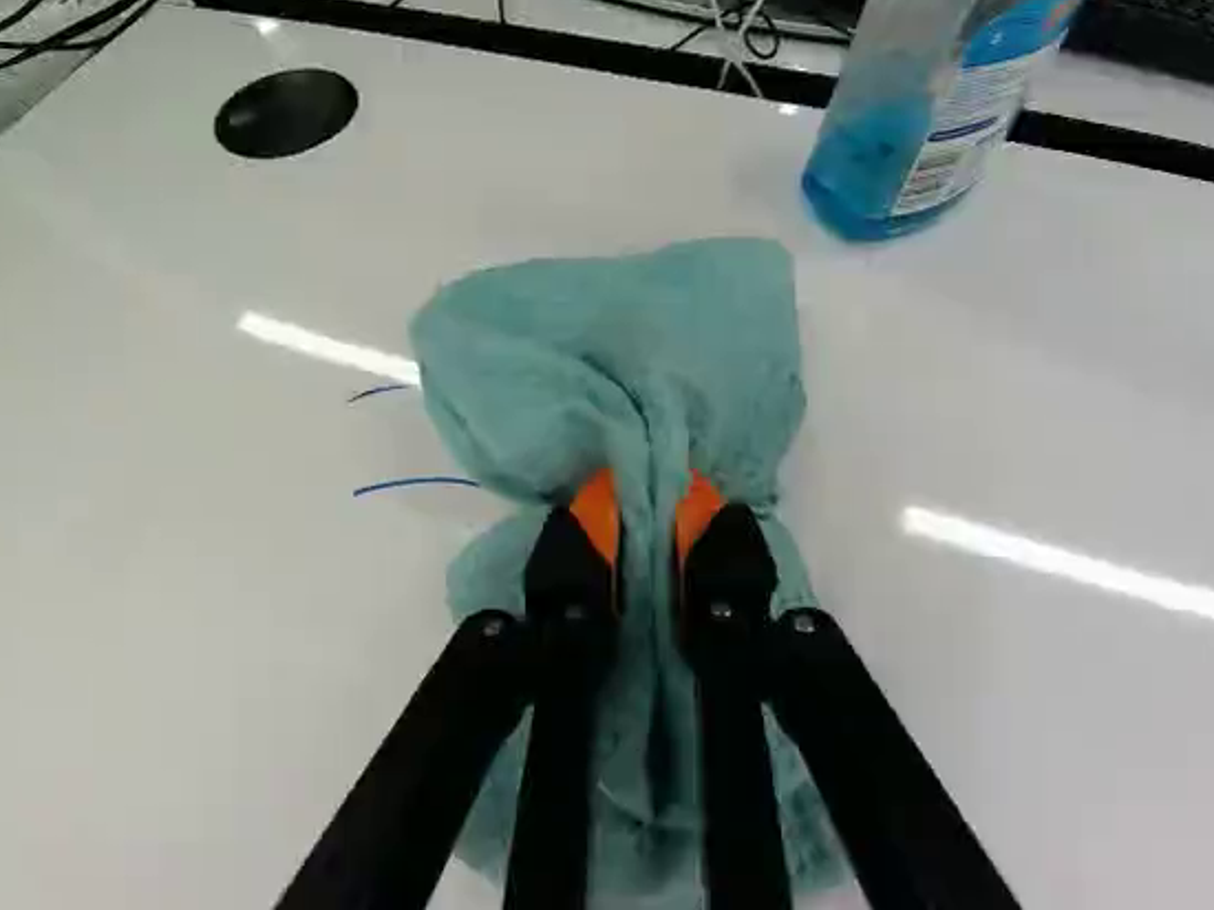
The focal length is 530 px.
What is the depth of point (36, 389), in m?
0.25
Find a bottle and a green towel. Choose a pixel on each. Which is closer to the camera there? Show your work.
Bottle: at (921, 129), depth ≈ 22.6 cm
Green towel: at (636, 336), depth ≈ 17.6 cm
Depths: 17.6 < 22.6
Closer: green towel
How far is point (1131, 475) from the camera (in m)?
0.23
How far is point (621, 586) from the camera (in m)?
0.13
